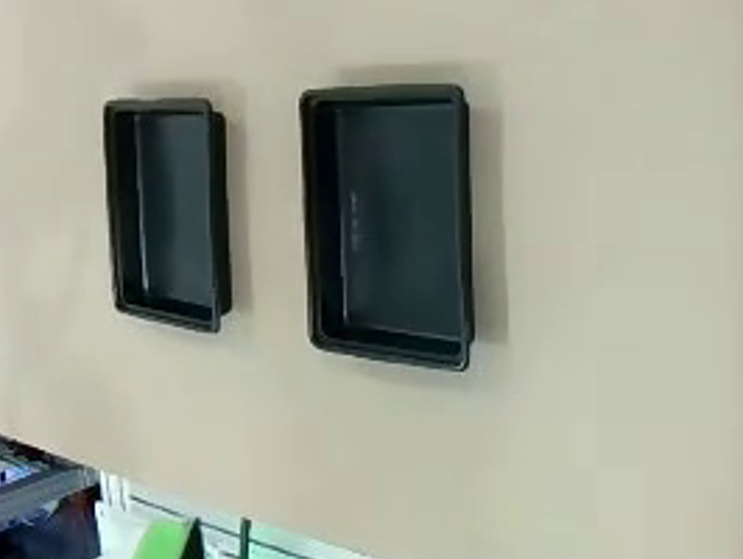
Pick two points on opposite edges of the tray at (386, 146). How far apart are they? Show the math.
Real size ≈ 19.0 cm
Edge pixels: (384, 87), (391, 361)
Apparent size = √((391 − 384)² + (361 − 87)²) = 274 px
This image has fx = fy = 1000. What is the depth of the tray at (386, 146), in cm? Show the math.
Depth = focal length × real size / apparent size = 1000 × 19.0 / 274 = 69.3 cm
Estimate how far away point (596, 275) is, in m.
0.630
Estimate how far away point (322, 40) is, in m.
0.722
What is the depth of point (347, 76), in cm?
71.3
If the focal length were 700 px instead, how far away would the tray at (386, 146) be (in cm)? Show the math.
Depth = focal length × real size / apparent size = 700 × 19.0 / 274 = 48.5 cm
